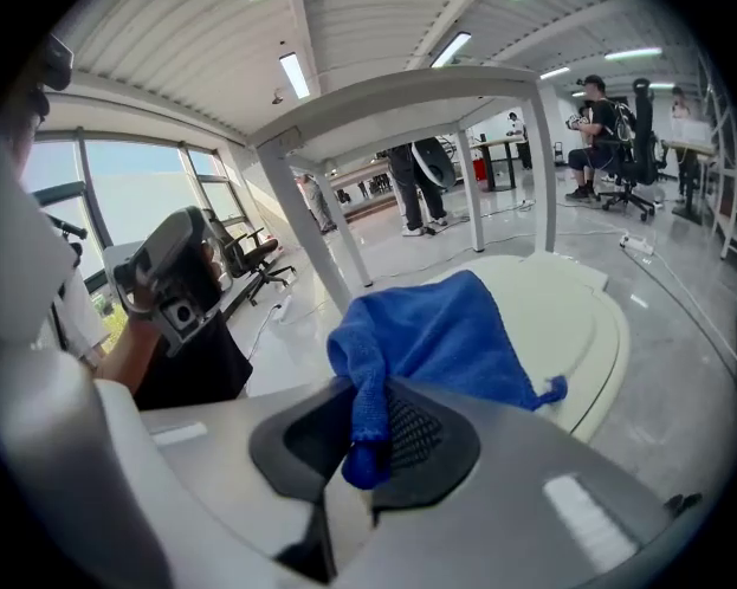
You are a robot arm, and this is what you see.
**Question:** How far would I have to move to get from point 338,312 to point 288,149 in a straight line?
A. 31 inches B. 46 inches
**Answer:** A

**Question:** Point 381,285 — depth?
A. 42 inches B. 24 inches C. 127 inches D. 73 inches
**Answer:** A

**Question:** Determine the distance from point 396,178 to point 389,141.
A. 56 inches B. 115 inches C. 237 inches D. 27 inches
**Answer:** D

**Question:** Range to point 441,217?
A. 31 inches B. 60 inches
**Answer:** B

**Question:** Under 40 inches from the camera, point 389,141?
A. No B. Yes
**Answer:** B

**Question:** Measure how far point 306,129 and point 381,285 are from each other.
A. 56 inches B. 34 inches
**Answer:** B

